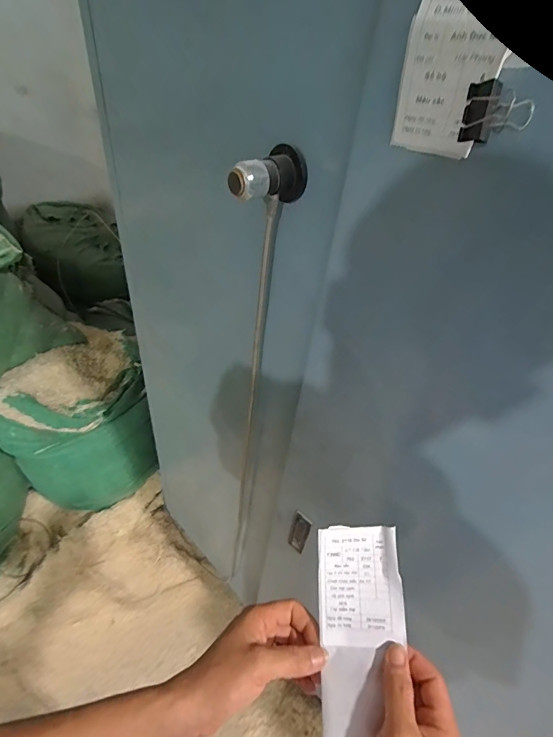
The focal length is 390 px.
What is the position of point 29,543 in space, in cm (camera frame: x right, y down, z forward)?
(-92.1, 65.2, 143.8)

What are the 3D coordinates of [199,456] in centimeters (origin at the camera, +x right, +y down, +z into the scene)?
(-28.4, 32.7, 142.9)

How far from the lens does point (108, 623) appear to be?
128.8cm

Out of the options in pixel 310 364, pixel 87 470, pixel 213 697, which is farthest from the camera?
pixel 87 470

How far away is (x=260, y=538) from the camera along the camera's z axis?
0.887 meters

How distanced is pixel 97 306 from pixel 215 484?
1.236m

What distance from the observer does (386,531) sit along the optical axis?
385 mm

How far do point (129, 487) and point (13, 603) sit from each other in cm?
48.2

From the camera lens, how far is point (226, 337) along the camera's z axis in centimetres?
126.0

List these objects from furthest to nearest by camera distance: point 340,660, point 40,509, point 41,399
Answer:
1. point 40,509
2. point 41,399
3. point 340,660

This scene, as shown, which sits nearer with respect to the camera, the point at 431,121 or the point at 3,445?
the point at 431,121

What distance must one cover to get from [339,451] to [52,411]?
41.87 inches

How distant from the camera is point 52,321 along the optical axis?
4.676 ft

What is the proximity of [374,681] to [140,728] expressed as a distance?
200 millimetres

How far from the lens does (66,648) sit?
1233mm

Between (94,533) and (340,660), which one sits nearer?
(340,660)

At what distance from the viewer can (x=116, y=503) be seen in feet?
4.912

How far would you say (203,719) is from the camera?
31.4 cm

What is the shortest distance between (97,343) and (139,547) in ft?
2.629

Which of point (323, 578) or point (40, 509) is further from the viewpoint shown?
point (40, 509)

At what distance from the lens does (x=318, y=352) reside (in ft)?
1.512

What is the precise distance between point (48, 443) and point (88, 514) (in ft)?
1.395

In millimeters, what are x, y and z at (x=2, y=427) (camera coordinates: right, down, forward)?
(-862, 186, 1216)
